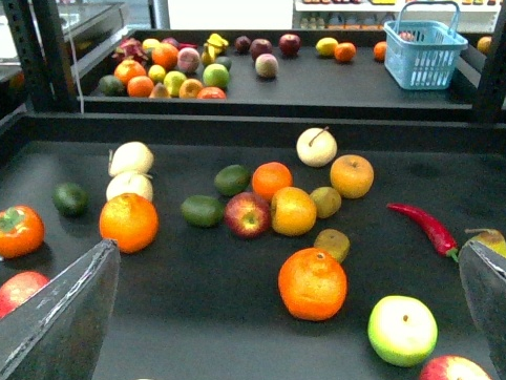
1. Please work out how wide the red apple is. [inches] Leave out the unit.
3.1
2. Report the depth value at the red apple. [inches] Leave out the unit.
28.2
3. Figure out whether the yellow lemon-like fruit or the black shelf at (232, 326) is nearer the camera.
black shelf
